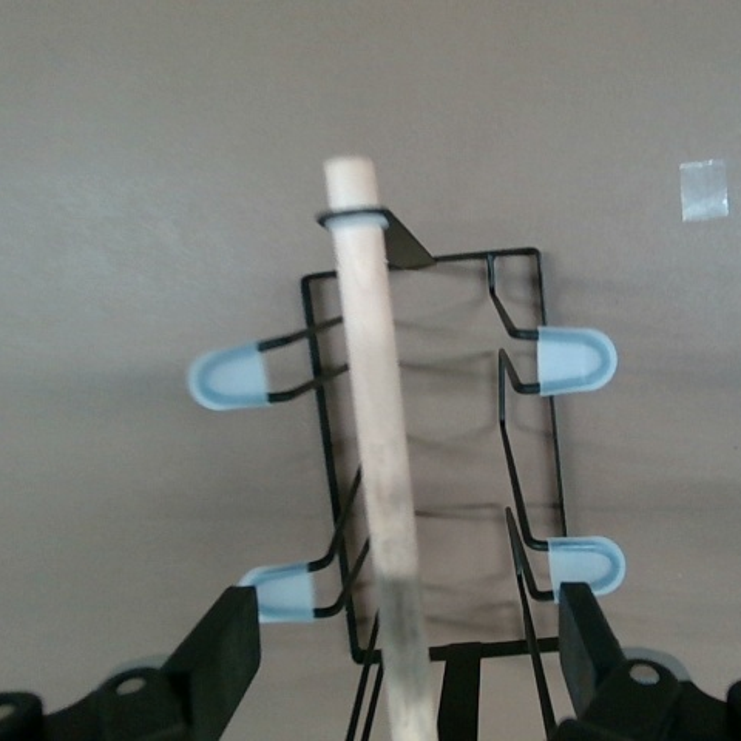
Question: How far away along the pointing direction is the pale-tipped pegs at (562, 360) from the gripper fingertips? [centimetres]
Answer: 2.8 cm.

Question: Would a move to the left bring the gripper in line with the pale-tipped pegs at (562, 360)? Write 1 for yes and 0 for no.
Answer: 0

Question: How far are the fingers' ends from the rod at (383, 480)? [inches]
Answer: 1.4 in.

